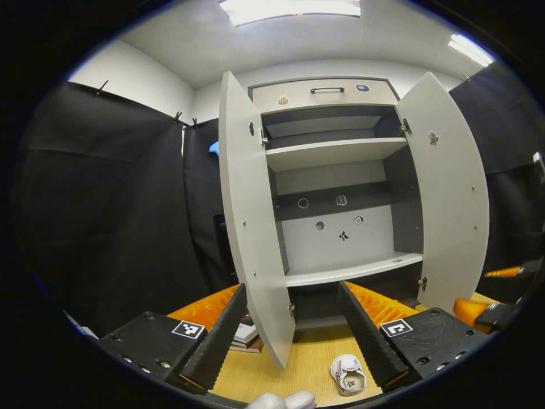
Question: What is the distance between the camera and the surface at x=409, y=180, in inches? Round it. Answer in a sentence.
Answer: The camera is separated from the surface at x=409, y=180 by 19 inches.

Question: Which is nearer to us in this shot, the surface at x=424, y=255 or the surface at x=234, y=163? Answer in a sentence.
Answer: Looking at the surface at x=424, y=255 and the surface at x=234, y=163, the camera sits closer to the surface at x=234, y=163.

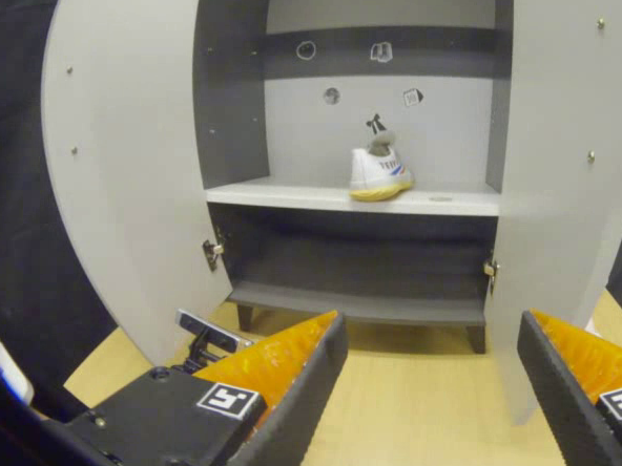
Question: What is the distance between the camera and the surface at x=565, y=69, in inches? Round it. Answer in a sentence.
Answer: The camera is separated from the surface at x=565, y=69 by 7 inches.

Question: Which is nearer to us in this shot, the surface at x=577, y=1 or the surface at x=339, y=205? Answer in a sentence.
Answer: Looking at the surface at x=577, y=1 and the surface at x=339, y=205, the camera sits closer to the surface at x=577, y=1.

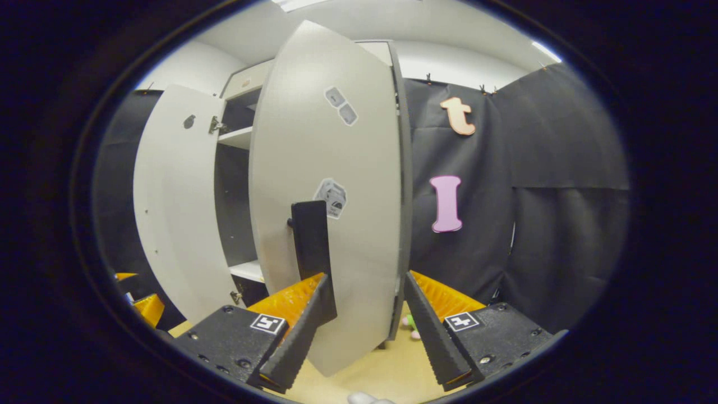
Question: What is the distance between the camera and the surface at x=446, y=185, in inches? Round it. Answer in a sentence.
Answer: The camera is separated from the surface at x=446, y=185 by 33 inches.

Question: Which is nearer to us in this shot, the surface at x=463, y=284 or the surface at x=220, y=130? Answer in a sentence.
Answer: Looking at the surface at x=463, y=284 and the surface at x=220, y=130, the camera sits closer to the surface at x=220, y=130.

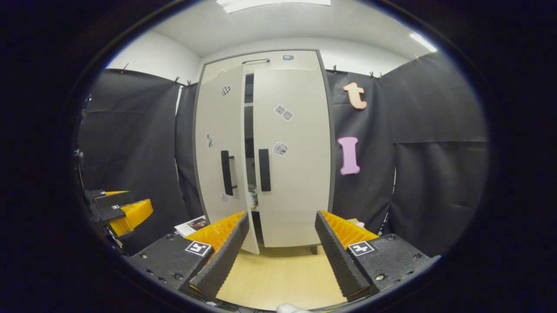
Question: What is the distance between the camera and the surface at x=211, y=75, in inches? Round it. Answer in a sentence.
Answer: The camera is separated from the surface at x=211, y=75 by 19 inches.

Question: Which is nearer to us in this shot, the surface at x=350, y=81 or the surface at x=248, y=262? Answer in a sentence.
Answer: Looking at the surface at x=350, y=81 and the surface at x=248, y=262, the camera sits closer to the surface at x=248, y=262.

